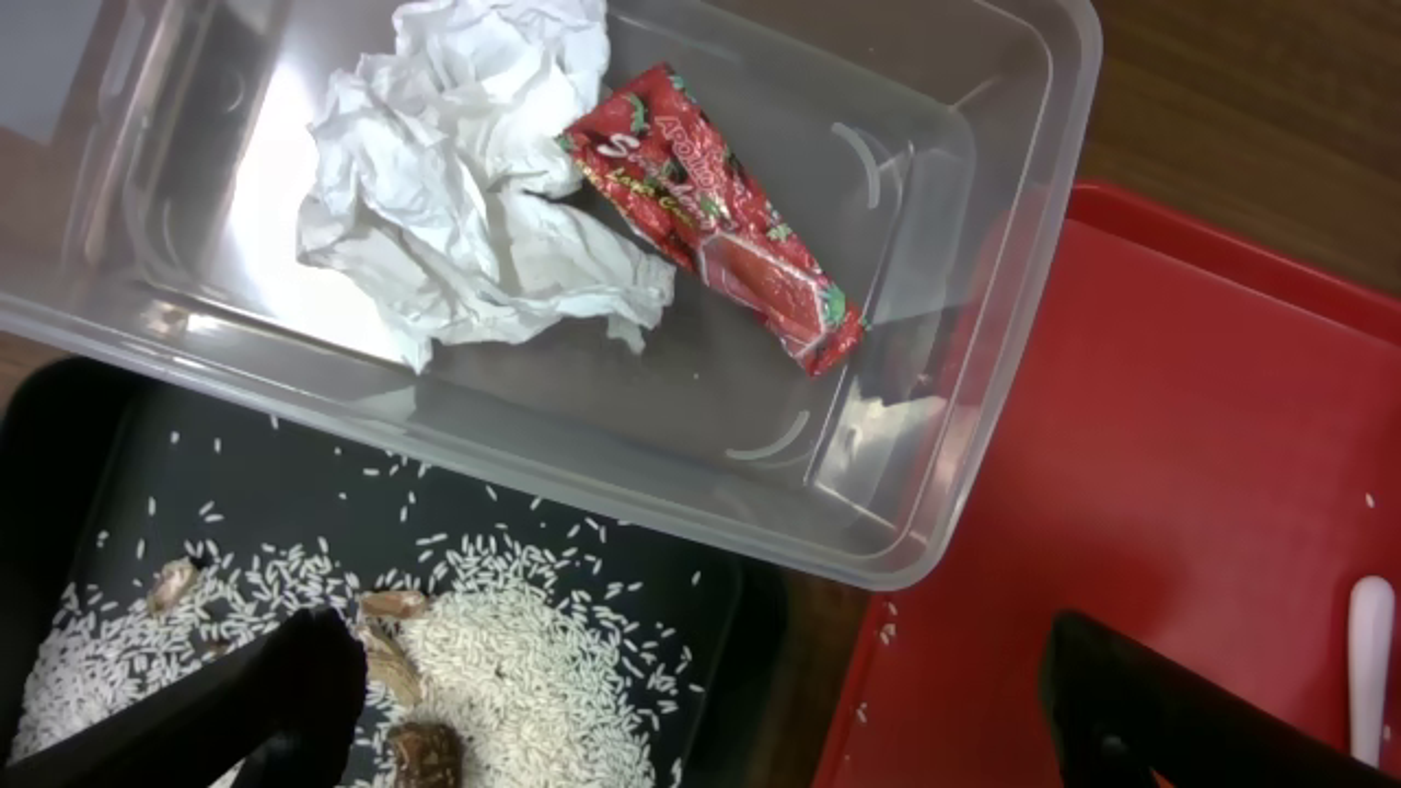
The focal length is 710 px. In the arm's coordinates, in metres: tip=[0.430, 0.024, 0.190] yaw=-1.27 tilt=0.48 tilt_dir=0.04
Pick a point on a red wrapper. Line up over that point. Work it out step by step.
Red wrapper: pixel (649, 149)
Spot straight below the gripper: (650, 523)
Gap right in the picture ≈ 0.003 m
Gap up in the picture ≈ 0.129 m
Picture right, in the arm's axes = (cos(yaw), sin(yaw)) = (cos(-1.27), sin(-1.27)) = (0.296, -0.955)
Picture up, in the arm's axes = (-sin(yaw), cos(yaw)) = (0.955, 0.296)
Move = gap right · picture right + gap up · picture up = 0.003 · (0.296, -0.955) + 0.129 · (0.955, 0.296) = (0.124, 0.035) m
Goal = tip + move = (0.430, 0.024) + (0.124, 0.035) = (0.554, 0.059) m
Distance to move = √(0.124² + 0.035²) = 0.129 m
Lined up before moving (within 0.02 m)? 0.129 ≥ 0.02, so no
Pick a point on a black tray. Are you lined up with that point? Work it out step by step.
Black tray: pixel (95, 460)
Spot straight below the gripper: (650, 523)
Gap right in the picture ≈ -0.199 m
Gap up in the picture ≈ 0.009 m
Picture right, in the arm's axes = (cos(yaw), sin(yaw)) = (cos(-1.27), sin(-1.27)) = (0.296, -0.955)
Picture up, in the arm's axes = (-sin(yaw), cos(yaw)) = (0.955, 0.296)
Move = gap right · picture right + gap up · picture up = -0.199 · (0.296, -0.955) + 0.009 · (0.955, 0.296) = (-0.050, 0.193) m
Goal = tip + move = (0.430, 0.024) + (-0.050, 0.193) = (0.380, 0.217) m
Distance to move = √((-0.050)² + 0.193²) = 0.199 m
Lined up (within 0.02 m)? 0.199 ≥ 0.02, so no
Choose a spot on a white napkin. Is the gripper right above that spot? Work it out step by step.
White napkin: pixel (478, 261)
Spot straight below the gripper: (650, 523)
Gap right in the picture ≈ -0.056 m
Gap up in the picture ≈ 0.080 m
Picture right, in the arm's axes = (cos(yaw), sin(yaw)) = (cos(-1.27), sin(-1.27)) = (0.296, -0.955)
Picture up, in the arm's axes = (-sin(yaw), cos(yaw)) = (0.955, 0.296)
Move = gap right · picture right + gap up · picture up = -0.056 · (0.296, -0.955) + 0.080 · (0.955, 0.296) = (0.060, 0.077) m
Goal = tip + move = (0.430, 0.024) + (0.060, 0.077) = (0.490, 0.101) m
Distance to move = √(0.060² + 0.077²) = 0.098 m
Lined up (within 0.02 m)? 0.098 ≥ 0.02, so no
